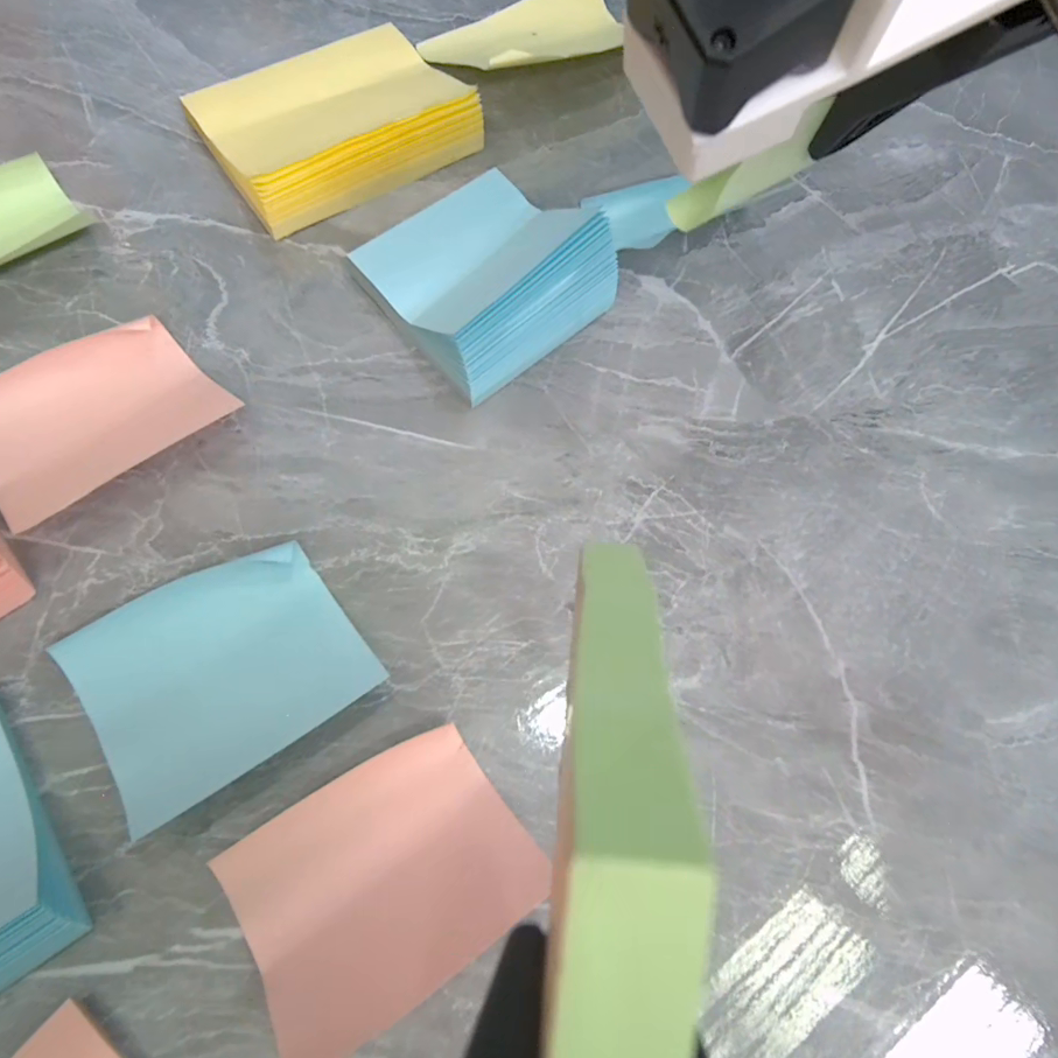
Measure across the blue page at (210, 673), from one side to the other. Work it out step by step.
Real size ≈ 6.2 cm
Edge pixels: (160, 587), (262, 760)
Size in pixels = sqrt((262 - 160)^2 + (760 - 587)^2) = 201 px
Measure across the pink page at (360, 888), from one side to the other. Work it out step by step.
Real size ≈ 6.3 cm
Edge pixels: (301, 801), (431, 994)
Size in pixels = sqrt((431 - 301)^2 + (994 - 801)^2) = 233 px
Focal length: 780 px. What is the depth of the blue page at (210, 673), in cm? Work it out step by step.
Distance from the camera = focal length * real size / size in pixels = 780 * 6.2 / 201 = 24.1 cm
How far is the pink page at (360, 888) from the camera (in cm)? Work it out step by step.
Distance from the camera = focal length * real size / size in pixels = 780 * 6.3 / 233 = 21.1 cm
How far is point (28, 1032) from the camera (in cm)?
20.3
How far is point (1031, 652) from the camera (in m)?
0.290
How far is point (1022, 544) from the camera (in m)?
0.308
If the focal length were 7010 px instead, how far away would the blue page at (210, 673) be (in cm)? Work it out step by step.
Distance from the camera = focal length * real size / size in pixels = 7010 * 6.2 / 201 = 216.2 cm
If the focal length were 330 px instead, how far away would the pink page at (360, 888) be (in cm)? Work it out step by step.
Distance from the camera = focal length * real size / size in pixels = 330 * 6.3 / 233 = 8.9 cm
